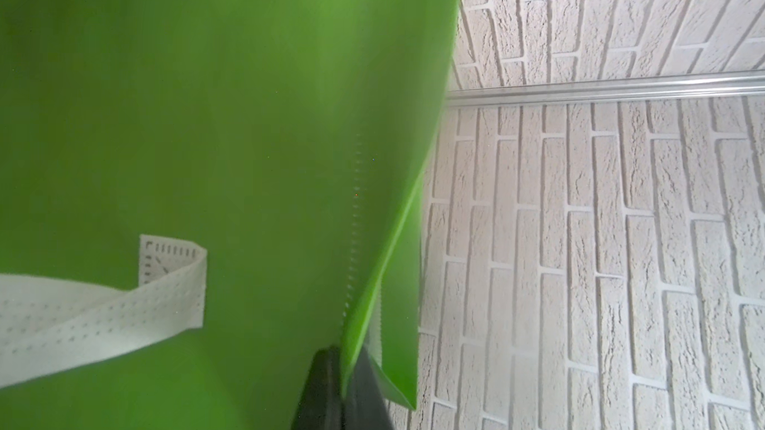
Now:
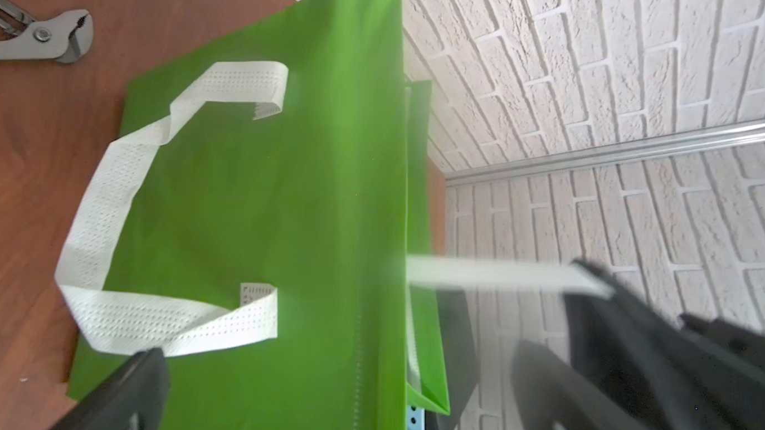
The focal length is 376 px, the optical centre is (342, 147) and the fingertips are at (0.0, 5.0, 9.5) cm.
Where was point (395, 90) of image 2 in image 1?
out of view
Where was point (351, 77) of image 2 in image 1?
out of view
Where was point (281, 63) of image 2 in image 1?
out of view
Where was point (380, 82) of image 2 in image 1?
out of view
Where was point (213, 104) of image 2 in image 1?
out of view
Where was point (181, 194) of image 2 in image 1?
[28, 77]
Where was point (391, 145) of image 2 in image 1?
[423, 14]
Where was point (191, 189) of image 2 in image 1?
[41, 68]
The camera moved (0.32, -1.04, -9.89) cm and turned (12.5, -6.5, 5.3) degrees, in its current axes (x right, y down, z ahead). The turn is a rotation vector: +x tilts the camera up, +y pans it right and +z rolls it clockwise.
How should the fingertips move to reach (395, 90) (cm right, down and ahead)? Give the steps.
In image 1: out of view, so can't triangulate
Estimated depth ≈ 18.9 cm
Right of the camera ≈ 2.6 cm
Down from the camera ≈ -2.7 cm
From the fingertips = (right, down, depth) − fingertips = (2.6, -2.7, 18.9) − (0.0, 5.0, 9.5) = (2.6, -7.7, 9.4) cm
Would the fingertips close on that exact spot? no
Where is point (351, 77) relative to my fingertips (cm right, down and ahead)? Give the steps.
In image 1: out of view, so can't triangulate
Estimated depth ≈ 20.1 cm
Right of the camera ≈ 0.5 cm
Down from the camera ≈ -3.5 cm
From the fingertips = (right, down, depth) − fingertips = (0.5, -3.5, 20.1) − (0.0, 5.0, 9.5) = (0.5, -8.5, 10.6) cm
Would the fingertips close on that exact spot? no
